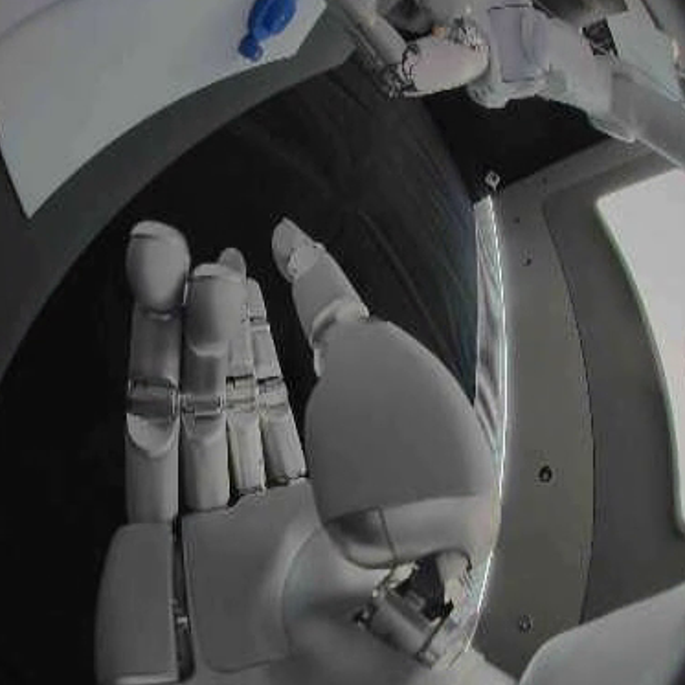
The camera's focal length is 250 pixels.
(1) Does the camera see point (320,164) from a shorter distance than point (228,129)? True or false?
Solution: False
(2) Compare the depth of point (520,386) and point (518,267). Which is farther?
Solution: point (518,267)
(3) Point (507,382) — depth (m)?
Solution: 1.48
